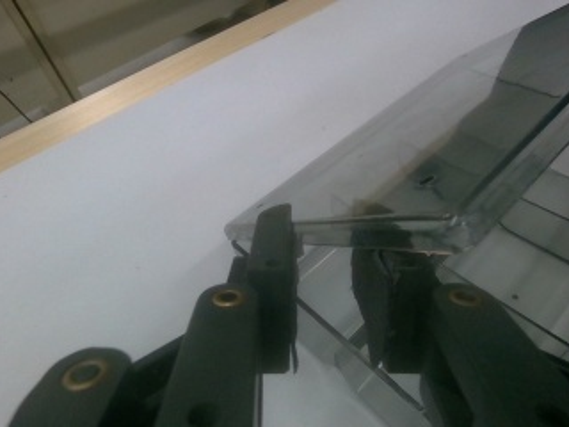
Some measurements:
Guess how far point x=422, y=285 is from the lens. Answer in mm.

75 mm

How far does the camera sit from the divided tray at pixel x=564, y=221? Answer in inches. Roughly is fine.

8 in

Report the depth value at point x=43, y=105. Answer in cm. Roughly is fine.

128 cm

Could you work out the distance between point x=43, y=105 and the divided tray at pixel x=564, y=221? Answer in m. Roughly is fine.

1.49 m

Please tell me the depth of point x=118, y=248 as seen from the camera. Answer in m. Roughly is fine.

0.23 m

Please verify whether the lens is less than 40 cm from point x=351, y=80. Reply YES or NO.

YES

